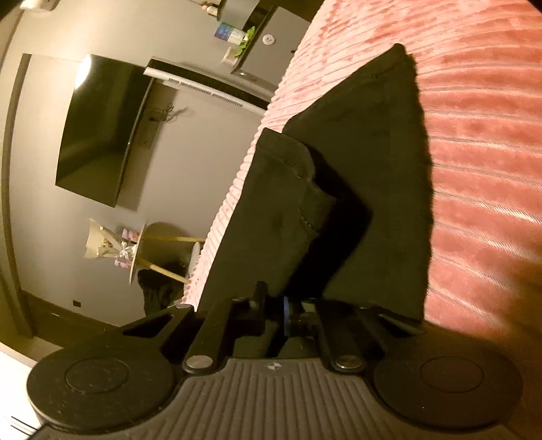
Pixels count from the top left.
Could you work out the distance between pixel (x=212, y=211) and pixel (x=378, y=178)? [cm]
Close to 185.8 cm.

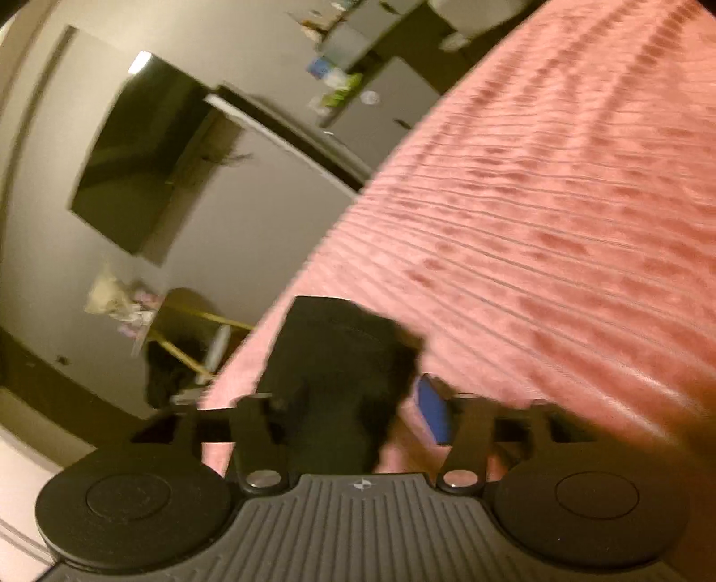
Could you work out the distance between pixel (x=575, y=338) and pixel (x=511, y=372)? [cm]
Close to 3.0 cm.

